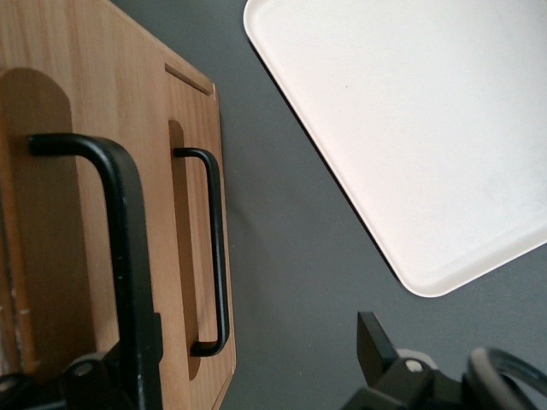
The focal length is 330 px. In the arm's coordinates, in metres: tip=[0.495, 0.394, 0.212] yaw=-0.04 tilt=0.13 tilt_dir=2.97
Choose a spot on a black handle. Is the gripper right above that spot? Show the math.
Black handle: at (129, 255)
Spot straight below the gripper: (296, 229)
Error right in the picture ≈ -0.033 m
Error up in the picture ≈ 0.043 m, ignoring height (the point only appears below the landing spot because of the viewpoint)
Picture right, in the arm's axes = (cos(yaw), sin(yaw)) = (cos(-0.04), sin(-0.04)) = (0.999, -0.040)
Picture up, in the arm's axes = (-sin(yaw), cos(yaw)) = (0.040, 0.999)
Move = error right · picture right + error up · picture up = -0.033 · (0.999, -0.040) + 0.043 · (0.040, 0.999) = (-0.031, 0.044) m
Goal = tip + move = (0.495, 0.394) + (-0.031, 0.044) = (0.464, 0.438) m
Distance to move = √((-0.031)² + 0.044²) = 0.054 m
Lined up (within 0.02 m)? 0.054 ≥ 0.02, so no
